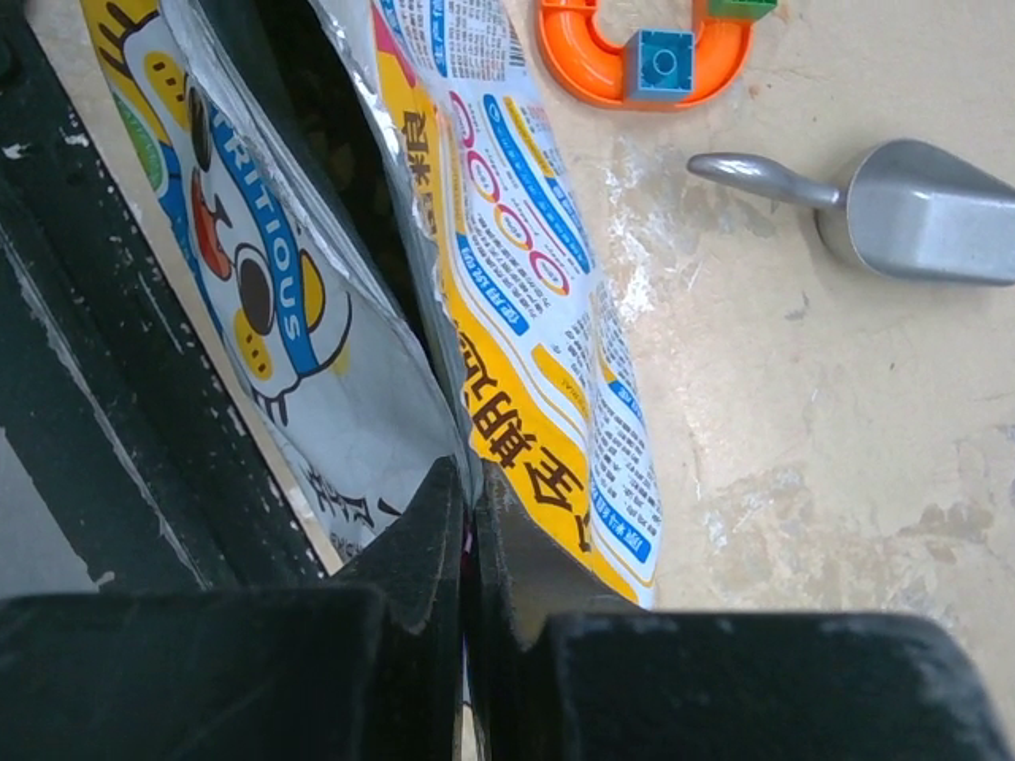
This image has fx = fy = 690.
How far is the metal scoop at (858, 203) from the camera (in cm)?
38.4
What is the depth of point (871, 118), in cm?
42.9
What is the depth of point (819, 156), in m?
0.427
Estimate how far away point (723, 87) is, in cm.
40.0
